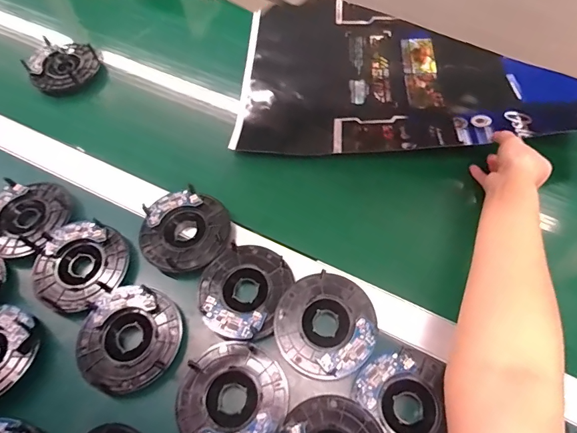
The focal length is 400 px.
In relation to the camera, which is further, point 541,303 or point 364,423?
point 364,423

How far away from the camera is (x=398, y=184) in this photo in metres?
0.526

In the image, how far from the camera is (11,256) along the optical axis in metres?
0.462

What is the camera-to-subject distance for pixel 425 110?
1.739 ft

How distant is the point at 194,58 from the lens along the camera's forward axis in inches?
34.70

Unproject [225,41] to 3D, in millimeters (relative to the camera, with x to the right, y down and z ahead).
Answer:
(-140, -393, 894)

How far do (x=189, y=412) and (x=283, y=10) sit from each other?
619 mm

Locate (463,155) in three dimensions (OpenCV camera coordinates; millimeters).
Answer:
(224, -78, 496)

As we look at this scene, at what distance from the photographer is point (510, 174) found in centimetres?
38.9

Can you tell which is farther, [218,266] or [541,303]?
[218,266]

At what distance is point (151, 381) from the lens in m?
0.396

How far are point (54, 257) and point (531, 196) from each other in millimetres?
504

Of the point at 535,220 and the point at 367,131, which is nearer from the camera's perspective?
the point at 535,220

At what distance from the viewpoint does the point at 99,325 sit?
0.412 metres

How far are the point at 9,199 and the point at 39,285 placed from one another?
0.127m

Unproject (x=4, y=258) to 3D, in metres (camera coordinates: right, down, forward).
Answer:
(-0.322, 0.047, 0.462)

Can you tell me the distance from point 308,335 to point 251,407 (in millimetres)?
86

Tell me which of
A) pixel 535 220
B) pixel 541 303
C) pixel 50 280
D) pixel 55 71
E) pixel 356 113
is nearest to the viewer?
pixel 541 303

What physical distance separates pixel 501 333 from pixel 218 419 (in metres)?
0.260

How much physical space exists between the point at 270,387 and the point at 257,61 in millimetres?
470

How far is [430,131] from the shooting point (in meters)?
0.500

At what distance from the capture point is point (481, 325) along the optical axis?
28.6 cm

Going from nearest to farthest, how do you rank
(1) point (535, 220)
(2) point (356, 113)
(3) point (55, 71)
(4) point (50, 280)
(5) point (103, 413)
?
(1) point (535, 220) → (5) point (103, 413) → (4) point (50, 280) → (2) point (356, 113) → (3) point (55, 71)
